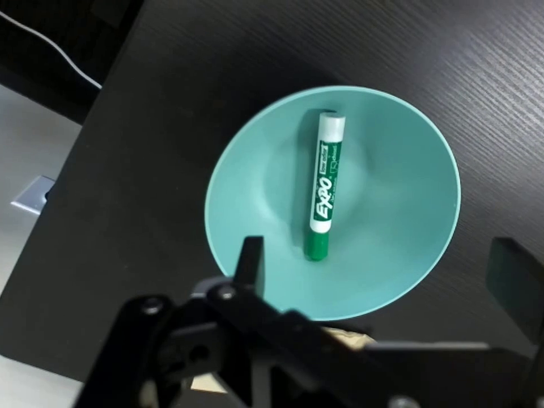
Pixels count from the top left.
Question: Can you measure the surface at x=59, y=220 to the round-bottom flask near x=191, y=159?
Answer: Round-bottom flask not visible

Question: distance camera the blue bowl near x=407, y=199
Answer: 324 millimeters

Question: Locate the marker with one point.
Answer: x=324, y=184

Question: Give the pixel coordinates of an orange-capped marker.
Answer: No orange-capped marker in view

